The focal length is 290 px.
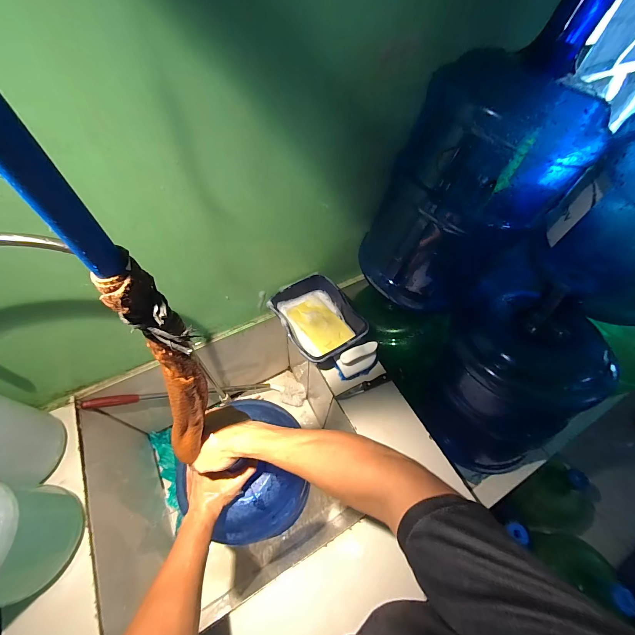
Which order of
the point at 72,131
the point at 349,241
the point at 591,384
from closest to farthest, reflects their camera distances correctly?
1. the point at 72,131
2. the point at 591,384
3. the point at 349,241

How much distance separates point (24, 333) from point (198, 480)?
40.5 cm

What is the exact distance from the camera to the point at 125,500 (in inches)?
31.51

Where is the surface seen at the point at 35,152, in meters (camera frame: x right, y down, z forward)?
(-0.125, -0.073, 0.130)

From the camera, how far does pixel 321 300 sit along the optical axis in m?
0.736

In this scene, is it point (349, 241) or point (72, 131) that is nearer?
point (72, 131)

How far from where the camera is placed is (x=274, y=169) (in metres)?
0.485

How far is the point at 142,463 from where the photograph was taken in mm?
858

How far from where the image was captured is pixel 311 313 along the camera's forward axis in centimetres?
70.5

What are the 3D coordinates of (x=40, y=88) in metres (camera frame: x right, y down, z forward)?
(-0.259, -0.214, 0.274)

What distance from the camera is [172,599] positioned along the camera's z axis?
0.332m

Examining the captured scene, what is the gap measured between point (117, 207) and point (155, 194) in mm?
49

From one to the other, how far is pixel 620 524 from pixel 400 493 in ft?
5.579

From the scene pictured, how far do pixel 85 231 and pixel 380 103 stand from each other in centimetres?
46.4

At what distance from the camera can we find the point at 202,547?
410mm

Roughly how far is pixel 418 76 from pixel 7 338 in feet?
2.605

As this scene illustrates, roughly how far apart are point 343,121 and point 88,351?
71.0 centimetres

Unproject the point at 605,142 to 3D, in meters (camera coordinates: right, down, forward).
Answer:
(0.401, -0.243, 0.408)

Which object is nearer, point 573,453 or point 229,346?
point 229,346

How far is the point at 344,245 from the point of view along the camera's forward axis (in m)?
0.698

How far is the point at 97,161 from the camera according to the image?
1.102 ft

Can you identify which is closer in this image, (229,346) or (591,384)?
(591,384)

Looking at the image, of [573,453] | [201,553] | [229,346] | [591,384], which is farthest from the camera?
[573,453]
